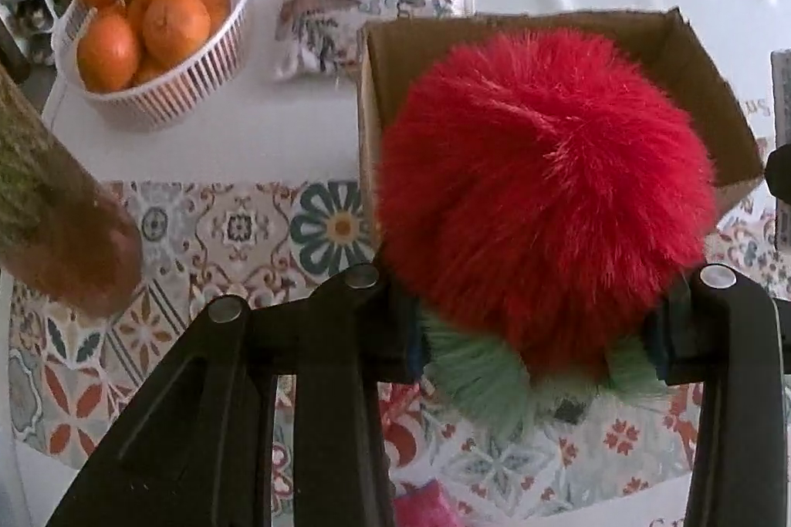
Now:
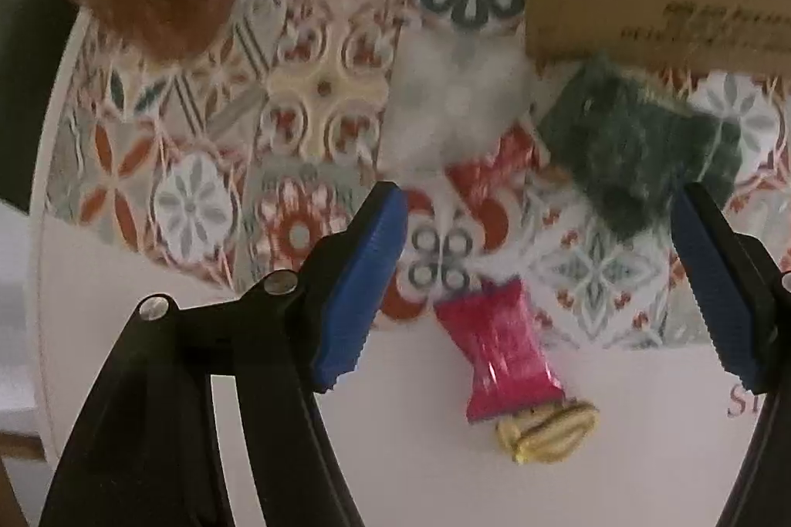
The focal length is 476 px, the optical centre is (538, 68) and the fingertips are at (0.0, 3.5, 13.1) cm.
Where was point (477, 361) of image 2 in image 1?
out of view
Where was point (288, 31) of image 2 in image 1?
[195, 293]
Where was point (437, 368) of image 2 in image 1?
out of view
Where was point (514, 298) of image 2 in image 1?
[435, 497]
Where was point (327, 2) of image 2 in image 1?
[222, 267]
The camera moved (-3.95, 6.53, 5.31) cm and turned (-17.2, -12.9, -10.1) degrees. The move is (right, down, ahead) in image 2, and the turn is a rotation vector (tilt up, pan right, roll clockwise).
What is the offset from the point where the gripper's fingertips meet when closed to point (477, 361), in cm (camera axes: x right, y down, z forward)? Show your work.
In image 1: out of view, so can't triangulate
Estimated depth ~ 21.6 cm
Right of the camera ~ -3.3 cm
Down from the camera ~ 15.5 cm
Offset = (right, down, depth) - fingertips = (-3.3, 15.5, 21.6) - (0.0, 3.5, 13.1) = (-3.3, 12.0, 8.5) cm
Between the fingers? no
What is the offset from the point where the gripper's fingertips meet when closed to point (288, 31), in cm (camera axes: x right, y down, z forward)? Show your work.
In image 1: (195, 293)
Lens distortion: too large to triangulate
Estimated depth ~ 30.8 cm
Right of the camera ~ -18.0 cm
Down from the camera ~ -2.7 cm
Offset = (right, down, depth) - fingertips = (-18.0, -2.7, 30.8) - (0.0, 3.5, 13.1) = (-18.0, -6.2, 17.7) cm
Between the fingers? no
